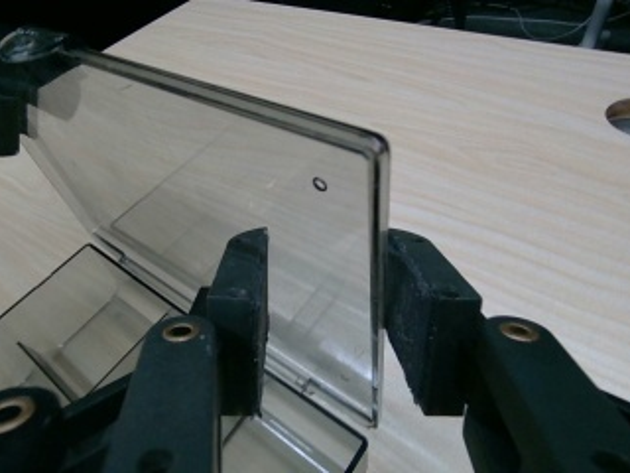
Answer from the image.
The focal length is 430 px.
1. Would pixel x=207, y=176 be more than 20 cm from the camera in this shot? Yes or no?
no
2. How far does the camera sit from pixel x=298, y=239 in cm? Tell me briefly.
The camera is separated from pixel x=298, y=239 by 9.1 cm.
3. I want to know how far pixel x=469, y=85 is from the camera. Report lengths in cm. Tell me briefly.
Pixel x=469, y=85 appears at a camera distance of 36.0 cm.
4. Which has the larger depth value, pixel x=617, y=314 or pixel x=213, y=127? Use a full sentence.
Comparing pixel x=617, y=314 with pixel x=213, y=127, the object at greater depth is pixel x=617, y=314.
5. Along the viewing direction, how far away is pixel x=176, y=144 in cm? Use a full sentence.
Relative to the camera, pixel x=176, y=144 sits at a depth of 9.6 cm.
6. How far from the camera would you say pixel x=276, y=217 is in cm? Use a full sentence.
The distance from the camera to pixel x=276, y=217 comes out to 9.1 cm.
